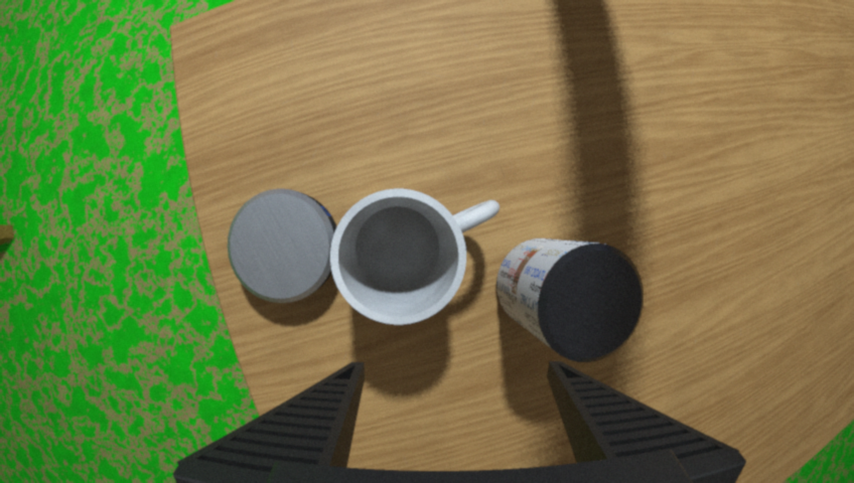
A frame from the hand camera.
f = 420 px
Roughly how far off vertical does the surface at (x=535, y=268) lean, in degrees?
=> 0
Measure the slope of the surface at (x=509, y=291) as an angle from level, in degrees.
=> 90
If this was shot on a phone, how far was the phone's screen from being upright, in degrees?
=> 85
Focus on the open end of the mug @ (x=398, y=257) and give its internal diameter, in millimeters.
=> 67
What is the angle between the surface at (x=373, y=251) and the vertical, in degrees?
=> 90
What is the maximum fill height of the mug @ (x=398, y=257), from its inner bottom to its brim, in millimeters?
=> 98
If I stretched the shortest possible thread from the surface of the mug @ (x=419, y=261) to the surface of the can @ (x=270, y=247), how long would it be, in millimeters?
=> 8
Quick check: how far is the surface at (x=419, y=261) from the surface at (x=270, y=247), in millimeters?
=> 116
